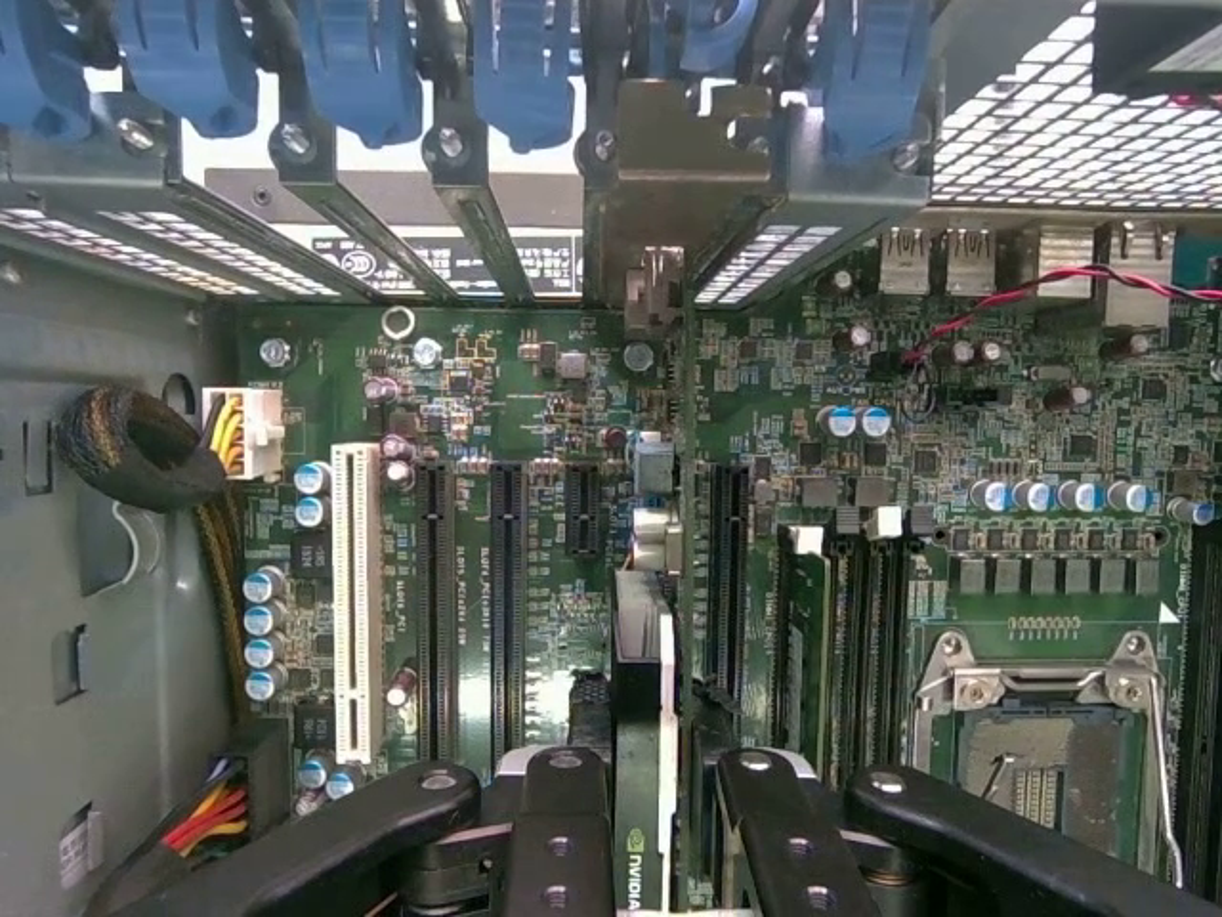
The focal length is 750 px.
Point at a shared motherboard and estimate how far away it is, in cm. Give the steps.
Pixel: (936, 574)
Opposite edges: (247, 506), (1192, 572)
Apparent size = sqrt((1192 - 247)^2 + (572 - 506)^2) = 947 px
True size: about 27.4 cm
Depth = focal length * true size / apparent size = 750 * 27.4 / 947 = 21.7 cm
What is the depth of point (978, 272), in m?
0.20
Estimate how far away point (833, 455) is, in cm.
21.4
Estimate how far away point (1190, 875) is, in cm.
22.5
